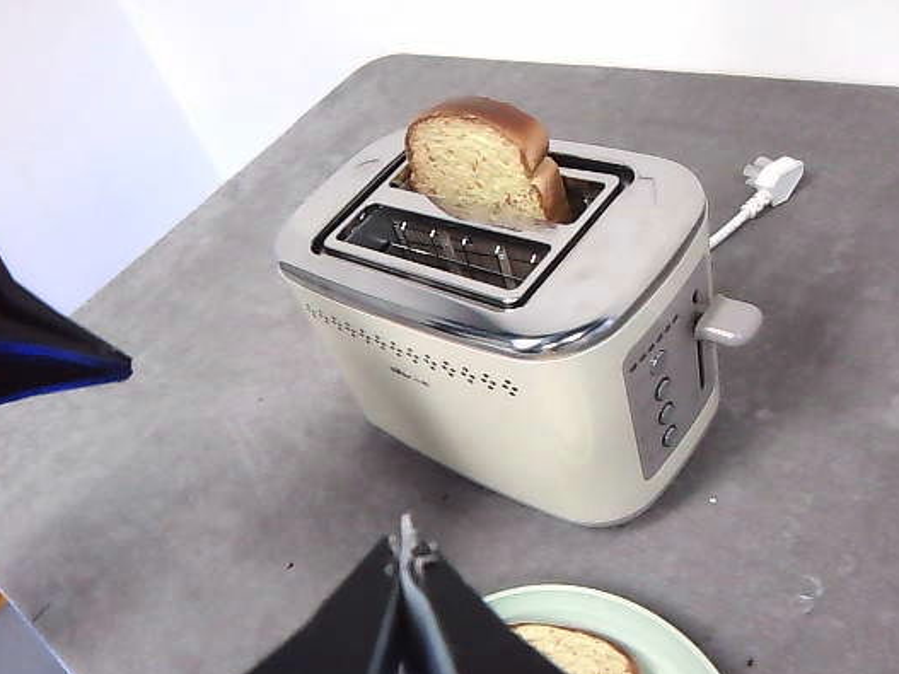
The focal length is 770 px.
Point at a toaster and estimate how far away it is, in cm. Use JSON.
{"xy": [539, 357], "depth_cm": 36.3}
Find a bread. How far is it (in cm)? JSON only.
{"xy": [476, 152], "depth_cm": 43.5}
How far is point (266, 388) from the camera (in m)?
0.68
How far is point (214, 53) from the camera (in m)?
1.24
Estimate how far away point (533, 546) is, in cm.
49.6
